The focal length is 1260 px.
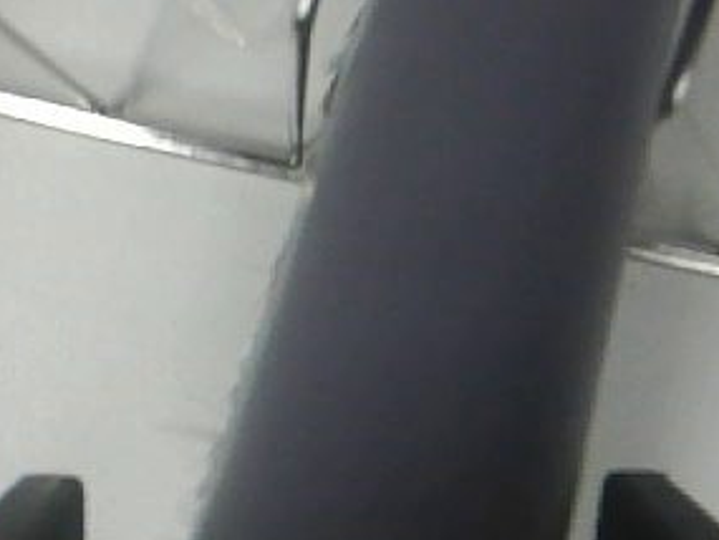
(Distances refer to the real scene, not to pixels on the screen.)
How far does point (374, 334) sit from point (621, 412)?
0.140 meters

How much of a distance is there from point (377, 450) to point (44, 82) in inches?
5.89

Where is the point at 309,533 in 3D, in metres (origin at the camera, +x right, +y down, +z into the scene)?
(-0.004, 0.020, 0.094)

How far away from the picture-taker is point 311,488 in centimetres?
9.6

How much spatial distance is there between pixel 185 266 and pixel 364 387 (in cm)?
13.5

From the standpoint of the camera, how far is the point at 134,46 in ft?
0.739

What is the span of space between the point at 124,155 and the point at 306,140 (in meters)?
0.033

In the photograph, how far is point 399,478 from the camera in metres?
0.095

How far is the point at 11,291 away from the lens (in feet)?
0.750

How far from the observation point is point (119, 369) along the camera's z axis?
0.753 ft

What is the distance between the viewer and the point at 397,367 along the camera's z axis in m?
0.098

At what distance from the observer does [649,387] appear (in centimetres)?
22.9

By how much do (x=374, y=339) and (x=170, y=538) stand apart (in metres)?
0.144

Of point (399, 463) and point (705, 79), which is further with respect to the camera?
point (705, 79)

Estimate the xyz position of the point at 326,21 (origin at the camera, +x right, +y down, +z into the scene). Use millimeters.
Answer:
(-6, -45, 225)

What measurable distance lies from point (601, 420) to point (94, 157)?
103mm

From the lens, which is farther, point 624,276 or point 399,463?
point 624,276

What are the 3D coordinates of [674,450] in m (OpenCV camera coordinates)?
(0.057, 0.032, 0.230)

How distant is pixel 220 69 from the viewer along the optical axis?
0.226m

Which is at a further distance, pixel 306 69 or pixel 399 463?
pixel 306 69

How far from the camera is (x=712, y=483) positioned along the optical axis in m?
0.230
